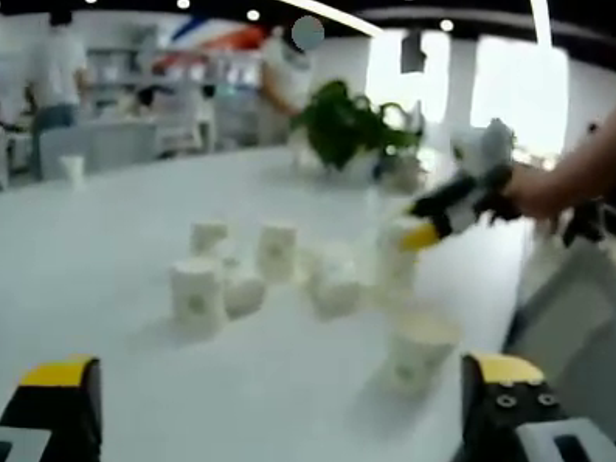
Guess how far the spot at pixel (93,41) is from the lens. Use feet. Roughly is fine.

11 feet

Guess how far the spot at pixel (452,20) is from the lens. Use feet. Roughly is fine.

14 feet

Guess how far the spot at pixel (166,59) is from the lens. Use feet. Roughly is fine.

14 feet

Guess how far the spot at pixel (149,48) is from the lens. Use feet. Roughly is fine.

13 feet

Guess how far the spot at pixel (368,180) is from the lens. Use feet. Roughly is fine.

3 feet

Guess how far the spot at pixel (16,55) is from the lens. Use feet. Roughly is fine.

9 feet

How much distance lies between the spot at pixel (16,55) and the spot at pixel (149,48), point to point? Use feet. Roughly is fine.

7 feet

